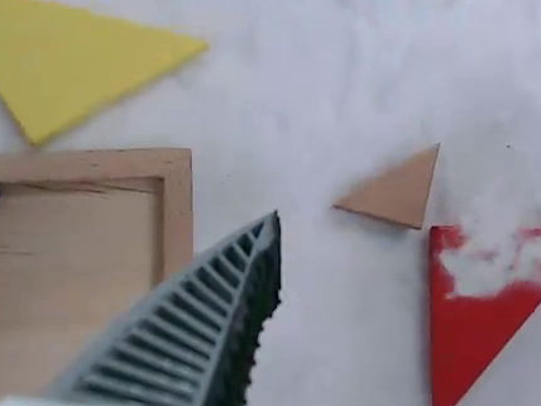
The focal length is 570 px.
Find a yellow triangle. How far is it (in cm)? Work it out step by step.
Position in the image: (57, 61)
Endpoints: (34, 143), (67, 7)
Apparent span = √((67 - 34)² + (143 - 7)²) = 140 px
Physical span ≈ 4.6 cm
Depth = focal length · physical span / apparent span = 570 · 4.6 / 140 = 18.7 cm
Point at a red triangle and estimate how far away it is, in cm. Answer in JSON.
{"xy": [470, 326], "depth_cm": 20.0}
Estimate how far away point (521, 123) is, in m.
0.218
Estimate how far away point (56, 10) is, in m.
0.189
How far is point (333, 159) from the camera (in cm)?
20.4
